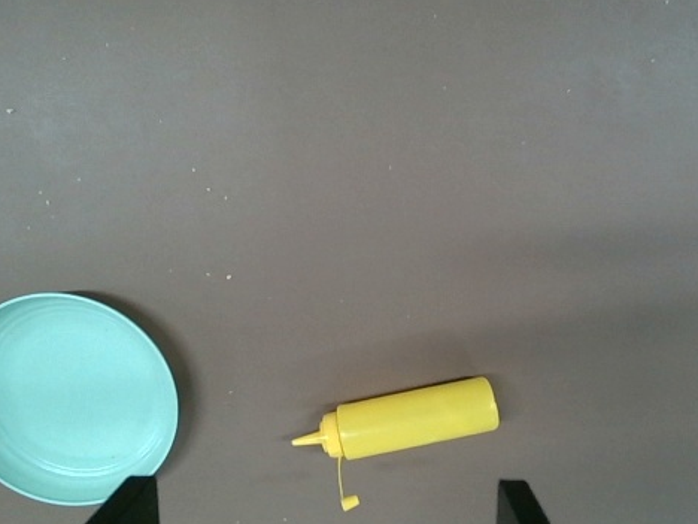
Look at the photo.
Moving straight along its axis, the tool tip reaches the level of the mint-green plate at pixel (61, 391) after 35.1 cm.
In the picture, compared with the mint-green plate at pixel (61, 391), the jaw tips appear lower.
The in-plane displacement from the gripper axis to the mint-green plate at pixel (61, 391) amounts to 26.7 cm left and 8.1 cm down.
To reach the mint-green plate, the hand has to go left.
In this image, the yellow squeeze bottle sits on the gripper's right.
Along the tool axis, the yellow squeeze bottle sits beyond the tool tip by 32.0 cm.
